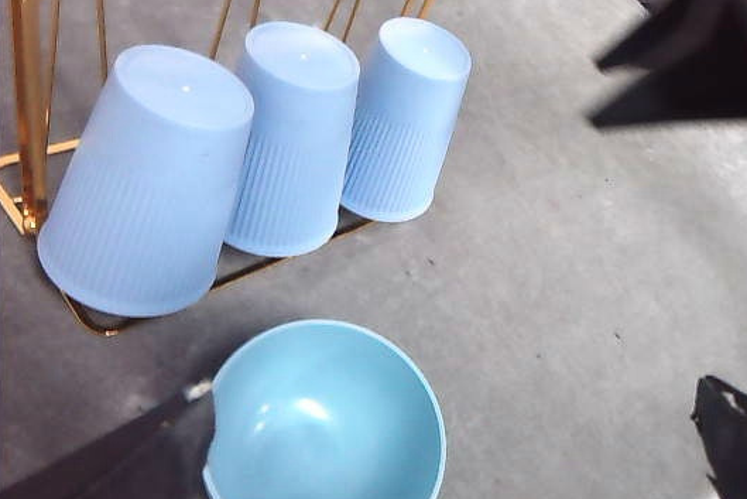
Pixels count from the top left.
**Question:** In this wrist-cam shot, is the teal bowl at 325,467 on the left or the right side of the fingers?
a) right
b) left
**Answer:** b

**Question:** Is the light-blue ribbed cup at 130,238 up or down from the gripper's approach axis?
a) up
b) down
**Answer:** b

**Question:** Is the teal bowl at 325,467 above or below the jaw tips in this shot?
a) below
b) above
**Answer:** a

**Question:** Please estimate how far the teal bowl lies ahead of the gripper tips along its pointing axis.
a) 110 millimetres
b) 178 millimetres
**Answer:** b

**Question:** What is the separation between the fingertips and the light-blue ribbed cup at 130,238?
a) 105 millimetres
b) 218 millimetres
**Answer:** b

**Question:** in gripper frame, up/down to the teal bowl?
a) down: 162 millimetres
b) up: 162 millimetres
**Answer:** a

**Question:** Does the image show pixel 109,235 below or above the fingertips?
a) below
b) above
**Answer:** b

